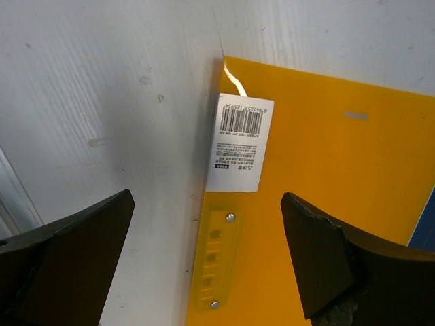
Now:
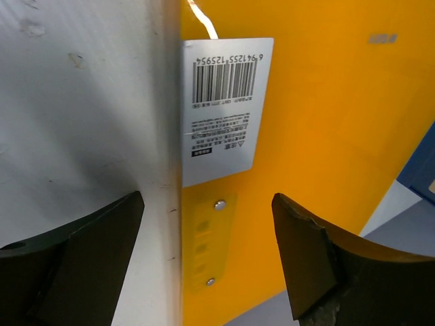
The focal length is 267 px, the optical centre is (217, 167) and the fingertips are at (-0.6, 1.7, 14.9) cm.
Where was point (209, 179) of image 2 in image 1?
[225, 191]
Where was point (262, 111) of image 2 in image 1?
[265, 148]
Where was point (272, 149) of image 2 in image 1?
[274, 182]
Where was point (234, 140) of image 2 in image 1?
[244, 164]
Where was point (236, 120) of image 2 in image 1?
[247, 149]
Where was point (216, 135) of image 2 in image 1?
[232, 156]
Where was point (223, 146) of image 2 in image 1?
[237, 166]
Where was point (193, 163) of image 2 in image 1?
[215, 173]
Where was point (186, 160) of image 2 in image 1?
[210, 170]
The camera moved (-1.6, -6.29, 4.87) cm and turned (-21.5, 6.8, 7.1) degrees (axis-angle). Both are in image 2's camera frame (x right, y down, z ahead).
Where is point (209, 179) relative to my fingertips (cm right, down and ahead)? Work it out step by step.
Same point in image 1: (225, 191)
Lens distortion: small
With the camera's turn undone = (225, 191) rotated by (21.5, -6.8, -7.1) degrees = (189, 89)
Shift in y = 89 − 179 = -90 px
Pixels from centre = 89 − 167 = -78 px
Depth = (focal length × move down − pixels from centre × move ahead) ÷ shift = (267 × (-6.29) − (-78) × 4.87) ÷ (-90) = (-1679.43 − (-379.86)) ÷ (-90) = -1299.57 ÷ (-90) = 14.4 cm
Right of the camera = (x − centre x) × depth ÷ focal length = (209 − 217) × 14.4 ÷ 267 = -0.4 cm
Down from the camera = (y − centre y) × depth ÷ focal length = (179 − 167) × 14.4 ÷ 267 = 0.6 cm
From the fingertips = (right, down, depth) − fingertips = (-0.4, 0.6, 14.4) − (-0.6, 1.7, 14.9) = (0.2, -1.1, -0.5) cm
Between the fingers? maybe
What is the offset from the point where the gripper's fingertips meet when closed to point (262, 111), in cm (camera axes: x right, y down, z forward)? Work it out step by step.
Same point in image 1: (265, 148)
Lens distortion: small
With the camera's turn undone = (265, 148) rotated by (21.5, -6.8, -7.1) degrees = (226, 36)
Shift in y = 36 − 111 = -75 px
Pixels from centre = 36 − 167 = -131 px
Depth = (focal length × move down − pixels from centre × move ahead) ÷ shift = (267 × (-6.29) − (-131) × 4.87) ÷ (-75) = (-1679.43 − (-637.97)) ÷ (-75) = -1041.46 ÷ (-75) = 13.9 cm
Right of the camera = (x − centre x) × depth ÷ focal length = (262 − 217) × 13.9 ÷ 267 = 2.3 cm
Down from the camera = (y − centre y) × depth ÷ focal length = (111 − 167) × 13.9 ÷ 267 = -2.9 cm
From the fingertips = (right, down, depth) − fingertips = (2.3, -2.9, 13.9) − (-0.6, 1.7, 14.9) = (2.9, -4.6, -1.0) cm
Between the fingers? no
